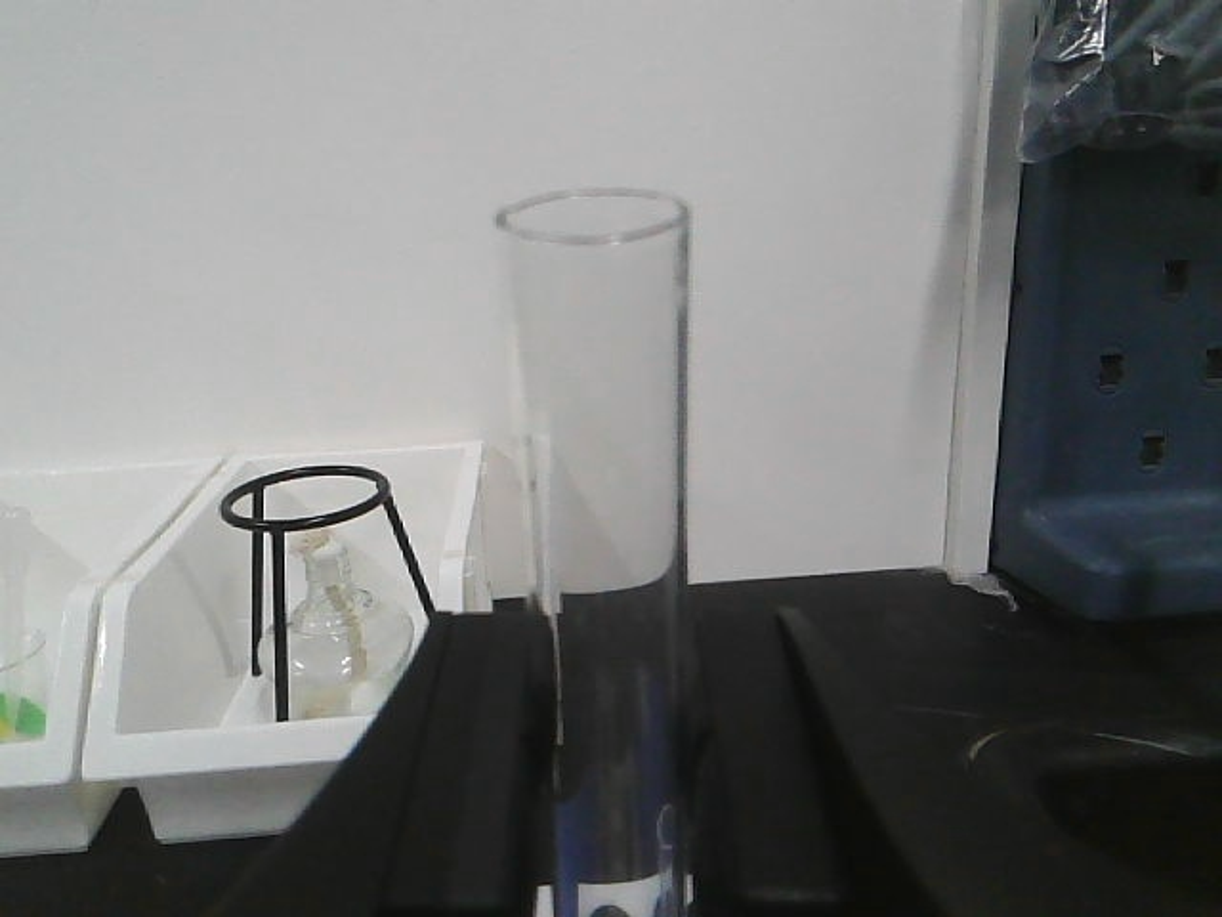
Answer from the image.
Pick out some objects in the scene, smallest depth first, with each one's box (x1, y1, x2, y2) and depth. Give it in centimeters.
- white plastic tray: [84, 443, 487, 841]; 45.0 cm
- clear plastic bag: [1020, 0, 1222, 162]; 47.0 cm
- clear glass flask: [260, 529, 414, 720]; 48.4 cm
- white plastic tray: [0, 460, 218, 856]; 58.5 cm
- blue plastic crate: [993, 147, 1222, 619]; 61.2 cm

